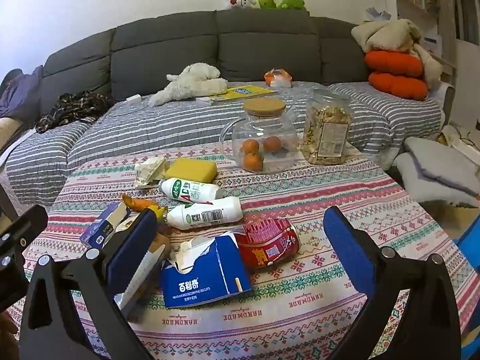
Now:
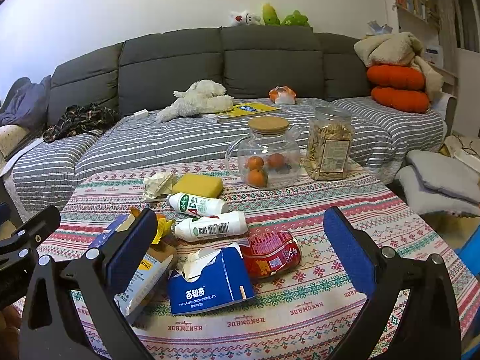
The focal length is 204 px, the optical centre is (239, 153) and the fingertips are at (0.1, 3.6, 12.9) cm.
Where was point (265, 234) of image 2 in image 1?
[262, 221]
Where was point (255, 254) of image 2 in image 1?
[251, 243]
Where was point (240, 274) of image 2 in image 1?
[236, 266]
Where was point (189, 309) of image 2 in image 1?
[183, 302]
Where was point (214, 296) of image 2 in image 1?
[208, 289]
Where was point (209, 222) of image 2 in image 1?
[203, 208]
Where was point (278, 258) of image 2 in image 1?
[276, 247]
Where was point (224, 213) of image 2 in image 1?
[218, 199]
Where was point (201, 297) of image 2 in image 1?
[194, 290]
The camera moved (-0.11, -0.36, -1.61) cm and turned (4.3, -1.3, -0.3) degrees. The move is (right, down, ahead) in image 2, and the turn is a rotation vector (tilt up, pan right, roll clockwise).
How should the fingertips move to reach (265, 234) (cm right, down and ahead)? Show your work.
Same point in image 1: (262, 221)
Lens distortion: small
Corrected for the turn = (262, 221) rotated by (-4.3, 1.3, 0.3) degrees = (267, 239)
Shift in y = 239 - 234 = 5 px, too small to triangulate
Depth by eye ≈ 26.1 cm
Right of the camera ≈ 3.5 cm
Down from the camera ≈ 11.1 cm
Offset = (right, down, depth) - fingertips = (3.5, 11.1, 26.1) - (0.1, 3.6, 12.9) = (3.4, 7.5, 13.2) cm
Is that point where the fingertips would close? no
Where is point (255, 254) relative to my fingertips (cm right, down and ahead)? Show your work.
Same point in image 1: (251, 243)
Lens distortion: small
Corrected for the turn = (251, 243) rotated by (-4.3, 1.3, 0.3) degrees = (256, 262)
Shift in y = 262 - 254 = 8 px, too small to triangulate
Depth by eye ≈ 23.0 cm
Right of the camera ≈ 1.9 cm
Down from the camera ≈ 12.5 cm
Offset = (right, down, depth) - fingertips = (1.9, 12.5, 23.0) - (0.1, 3.6, 12.9) = (1.8, 8.9, 10.1) cm
Is that point where the fingertips would close? no
